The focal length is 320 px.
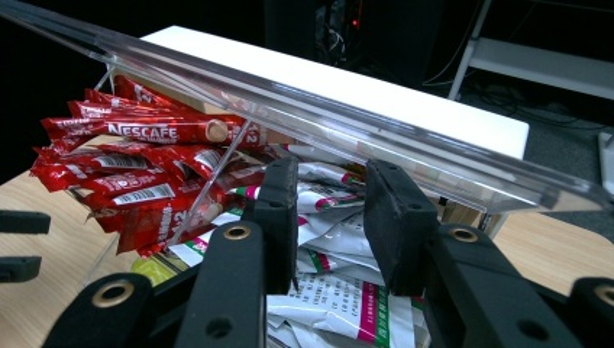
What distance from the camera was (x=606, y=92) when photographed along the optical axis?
1391 mm

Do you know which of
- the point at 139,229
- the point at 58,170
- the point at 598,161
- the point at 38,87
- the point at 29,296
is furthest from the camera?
the point at 598,161

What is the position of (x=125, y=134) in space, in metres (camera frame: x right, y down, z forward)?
(-0.110, -0.024, 0.189)

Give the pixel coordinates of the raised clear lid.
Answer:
[304,109]

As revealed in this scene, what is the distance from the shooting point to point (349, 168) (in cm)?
17.5

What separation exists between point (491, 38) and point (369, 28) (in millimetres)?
624

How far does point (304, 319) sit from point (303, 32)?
1480 millimetres

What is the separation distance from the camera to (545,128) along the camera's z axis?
1.623m

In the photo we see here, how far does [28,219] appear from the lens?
313mm

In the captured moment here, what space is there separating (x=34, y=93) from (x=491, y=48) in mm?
1798

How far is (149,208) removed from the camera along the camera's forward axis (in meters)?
0.153

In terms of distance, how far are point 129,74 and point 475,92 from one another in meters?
2.040

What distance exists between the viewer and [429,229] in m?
0.073

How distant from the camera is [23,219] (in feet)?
1.022

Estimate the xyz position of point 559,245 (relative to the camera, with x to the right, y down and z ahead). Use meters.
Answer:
(0.321, 0.091, 0.396)

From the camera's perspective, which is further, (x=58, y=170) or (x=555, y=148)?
(x=555, y=148)

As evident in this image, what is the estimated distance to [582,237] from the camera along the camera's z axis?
1.332 feet

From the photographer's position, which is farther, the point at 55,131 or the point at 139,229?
the point at 55,131
